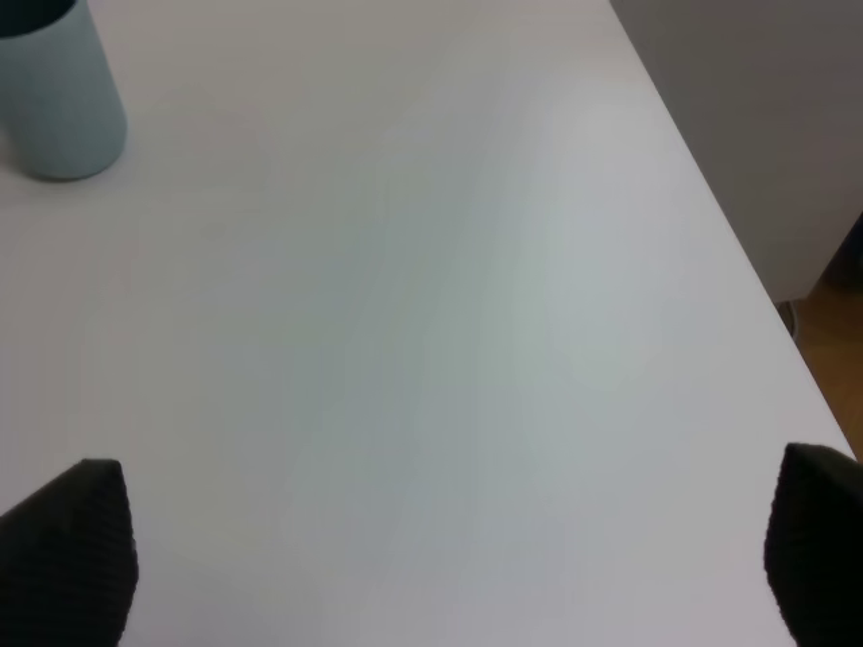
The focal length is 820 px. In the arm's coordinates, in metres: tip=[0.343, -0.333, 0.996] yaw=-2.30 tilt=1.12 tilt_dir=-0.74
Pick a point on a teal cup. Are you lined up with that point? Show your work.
Teal cup: pixel (54, 95)
Where the gripper would land if lowered straight down: below the image
Gap right in the image ≈ -0.179 m
Gap up in the image ≈ 0.310 m
Image right, in the arm's axes = (cos(yaw), sin(yaw)) = (cos(-2.30), sin(-2.30)) = (-0.666, -0.746)
Image up, in the arm's axes = (-sin(yaw), cos(yaw)) = (0.746, -0.666)
Move = gap right × image right + gap up × image up = -0.179 × (-0.666, -0.746) + 0.310 × (0.746, -0.666) = (0.350, -0.073) m
New position = tip + move = (0.343, -0.333) + (0.350, -0.073) = (0.693, -0.406) m
Distance to move = √(0.350² + (-0.073)²) = 0.358 m
Lined up (within 0.02 m)? 0.358 ≥ 0.02, so no
